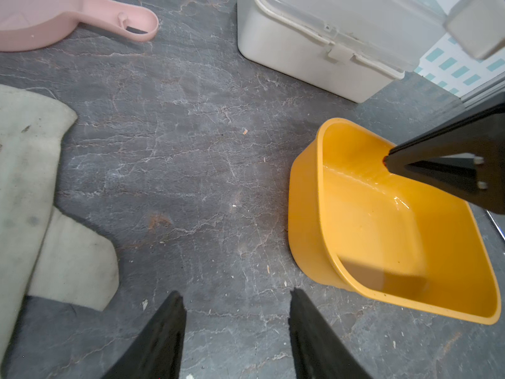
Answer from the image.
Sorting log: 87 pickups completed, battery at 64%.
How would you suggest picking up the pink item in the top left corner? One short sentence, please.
Grip it by its handle and keep it level as you lift.
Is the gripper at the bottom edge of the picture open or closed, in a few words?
It is open.
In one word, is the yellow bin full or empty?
Empty
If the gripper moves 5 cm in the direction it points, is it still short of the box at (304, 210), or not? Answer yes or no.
yes
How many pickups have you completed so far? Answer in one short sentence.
I have completed 87 pickups so far.
